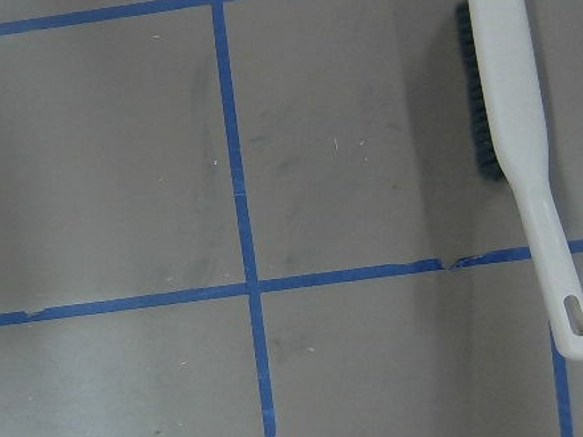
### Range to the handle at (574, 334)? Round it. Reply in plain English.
The camera sees the handle at (574, 334) at a depth of 41 centimetres.

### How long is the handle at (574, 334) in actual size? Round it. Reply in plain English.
The physical length of the handle at (574, 334) comes to roughly 12 centimetres.

